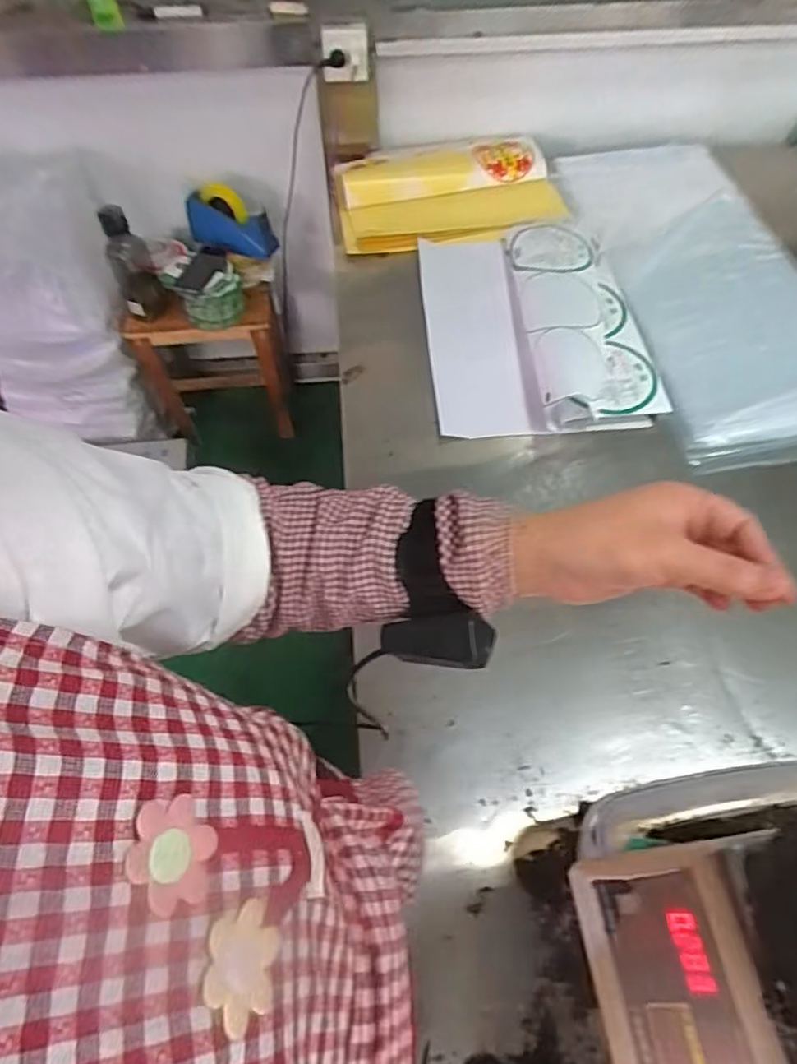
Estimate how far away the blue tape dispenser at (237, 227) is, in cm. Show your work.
Endpoints: (186, 216), (278, 240)
True size ≈ 22.2 cm
Apparent size = √((278 - 186)² + (240 - 216)²) = 95 px
Focal length ≈ 610 px
Distance from the camera = focal length · true size / apparent size = 610 · 22.2 / 95 = 142.5 cm
